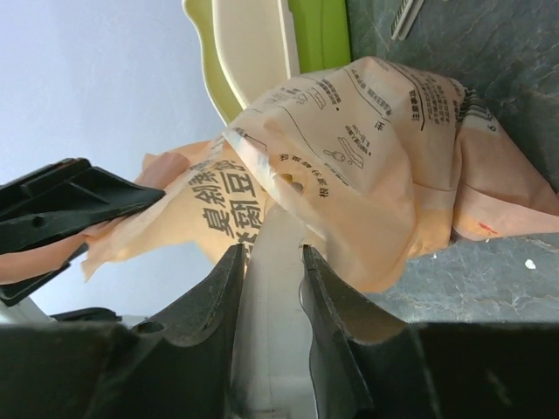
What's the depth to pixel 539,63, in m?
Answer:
Looks like 0.20 meters.
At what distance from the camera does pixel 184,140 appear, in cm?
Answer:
I'd estimate 85 centimeters.
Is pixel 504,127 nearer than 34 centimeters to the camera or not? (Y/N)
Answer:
Y
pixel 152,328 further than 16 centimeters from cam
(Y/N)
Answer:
N
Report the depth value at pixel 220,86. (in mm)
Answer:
Close to 588 millimeters.
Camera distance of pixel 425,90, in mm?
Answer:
That's 207 millimeters.
